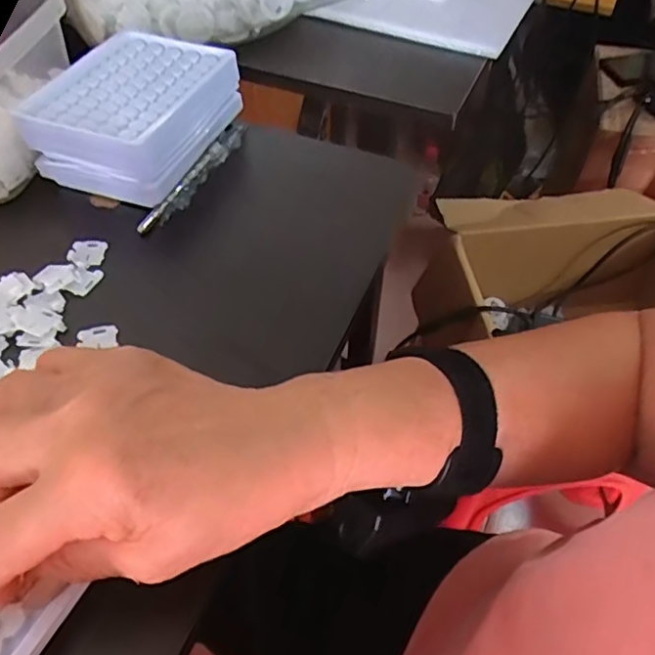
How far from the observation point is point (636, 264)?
71.0 centimetres

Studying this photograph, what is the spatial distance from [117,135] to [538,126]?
3.671ft

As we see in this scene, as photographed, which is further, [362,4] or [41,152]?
[362,4]

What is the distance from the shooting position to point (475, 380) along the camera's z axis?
0.900 ft

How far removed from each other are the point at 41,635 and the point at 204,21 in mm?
452

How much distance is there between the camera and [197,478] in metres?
0.20

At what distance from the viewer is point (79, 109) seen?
391 mm

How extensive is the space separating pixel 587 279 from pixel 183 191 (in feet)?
1.73

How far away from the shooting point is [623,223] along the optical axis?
2.186 ft

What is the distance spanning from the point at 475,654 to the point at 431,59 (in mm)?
501

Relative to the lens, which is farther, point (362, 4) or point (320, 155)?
point (362, 4)

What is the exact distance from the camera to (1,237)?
0.41 m

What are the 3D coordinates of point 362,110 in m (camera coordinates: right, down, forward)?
(0.030, -0.183, 0.497)

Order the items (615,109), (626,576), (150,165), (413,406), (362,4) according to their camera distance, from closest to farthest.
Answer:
(626,576) < (413,406) < (150,165) < (362,4) < (615,109)

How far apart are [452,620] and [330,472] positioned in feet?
0.61

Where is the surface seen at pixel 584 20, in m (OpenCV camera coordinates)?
(0.523, -0.626, 1.190)

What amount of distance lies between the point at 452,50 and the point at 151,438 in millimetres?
488

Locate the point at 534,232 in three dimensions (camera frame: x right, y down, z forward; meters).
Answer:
(0.231, -0.106, 0.649)

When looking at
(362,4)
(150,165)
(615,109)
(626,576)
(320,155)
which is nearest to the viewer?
(626,576)

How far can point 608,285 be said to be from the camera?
73.2cm

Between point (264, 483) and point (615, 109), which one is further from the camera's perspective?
point (615, 109)

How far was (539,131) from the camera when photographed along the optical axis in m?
1.28

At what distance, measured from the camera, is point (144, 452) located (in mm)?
190
